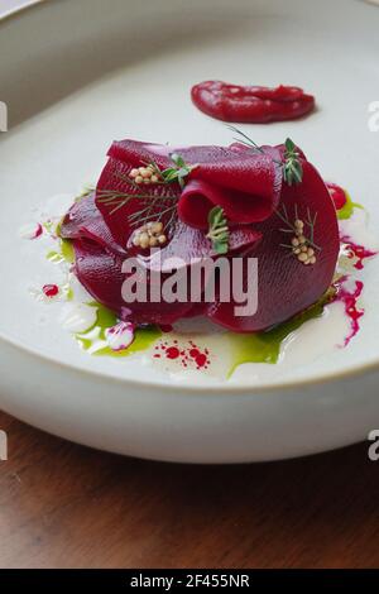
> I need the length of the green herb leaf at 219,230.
1.7 centimeters
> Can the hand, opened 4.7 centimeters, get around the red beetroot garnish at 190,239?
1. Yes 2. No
2.
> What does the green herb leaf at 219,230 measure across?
0.7 centimeters
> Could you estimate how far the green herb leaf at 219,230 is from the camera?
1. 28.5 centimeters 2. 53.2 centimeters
2.
